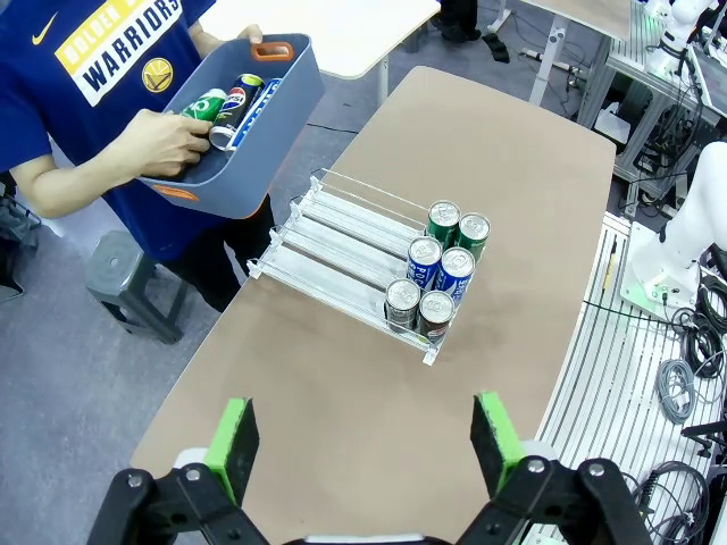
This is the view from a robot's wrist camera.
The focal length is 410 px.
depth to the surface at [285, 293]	0.75 m
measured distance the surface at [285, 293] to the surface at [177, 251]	0.31 m
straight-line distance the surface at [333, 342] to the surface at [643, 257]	0.76 m
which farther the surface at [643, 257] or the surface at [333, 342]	The surface at [643, 257]
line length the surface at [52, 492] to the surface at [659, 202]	3.39 m
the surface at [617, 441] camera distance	0.71 m
